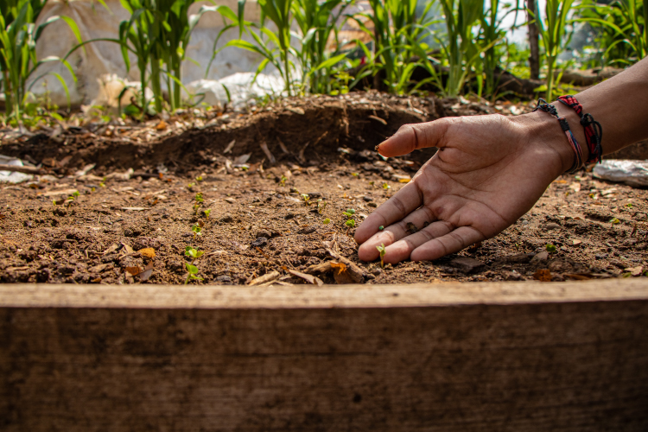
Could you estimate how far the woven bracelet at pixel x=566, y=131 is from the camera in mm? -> Its depth is about 330mm.
